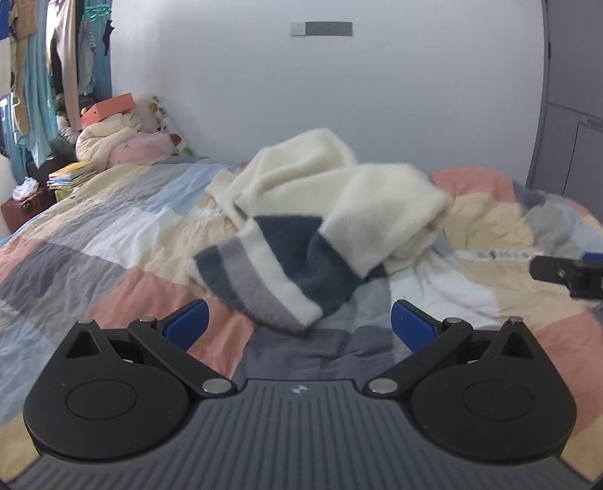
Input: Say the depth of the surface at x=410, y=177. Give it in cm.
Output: 38.7
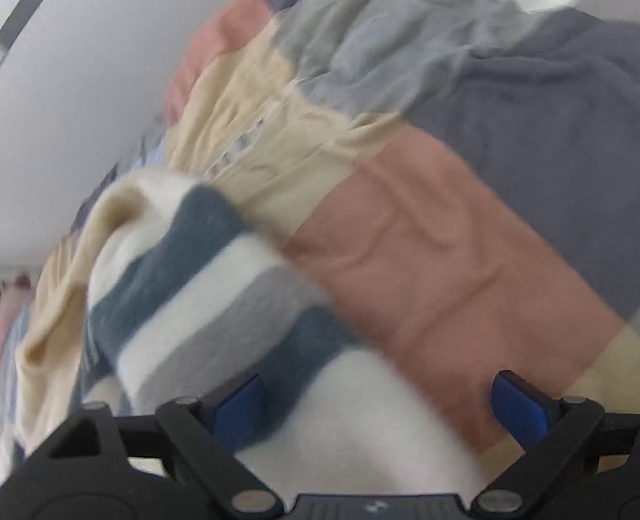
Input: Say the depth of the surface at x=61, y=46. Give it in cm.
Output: 124.6
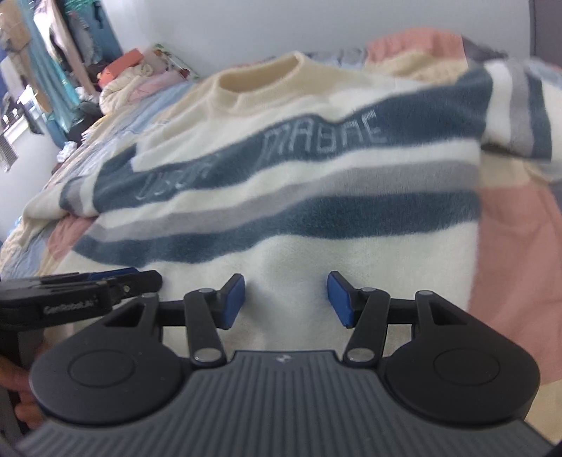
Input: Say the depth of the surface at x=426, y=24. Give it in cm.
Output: 103.7
